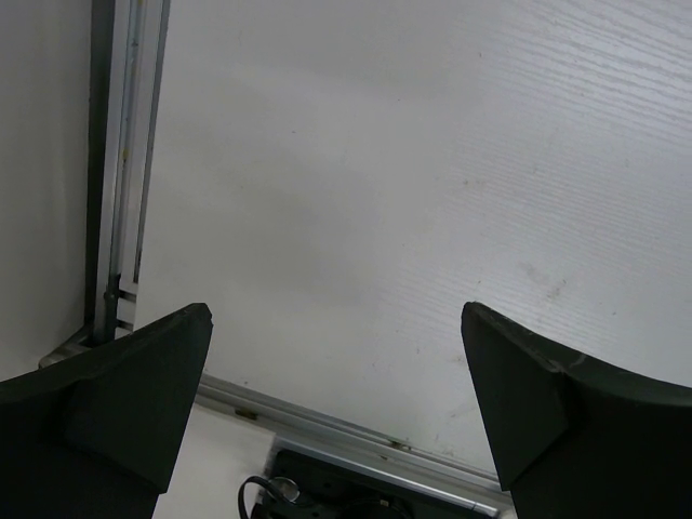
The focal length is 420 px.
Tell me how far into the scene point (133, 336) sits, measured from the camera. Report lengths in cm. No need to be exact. 11 centimetres from the camera.
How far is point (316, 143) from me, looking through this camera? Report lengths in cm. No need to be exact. About 26 centimetres.
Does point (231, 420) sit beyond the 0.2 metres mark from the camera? Yep.
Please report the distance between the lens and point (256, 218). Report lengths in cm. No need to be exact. 29 centimetres from the camera.
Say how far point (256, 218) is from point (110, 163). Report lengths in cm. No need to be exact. I get 14 centimetres.
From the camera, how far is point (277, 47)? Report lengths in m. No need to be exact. That's 0.24 metres.
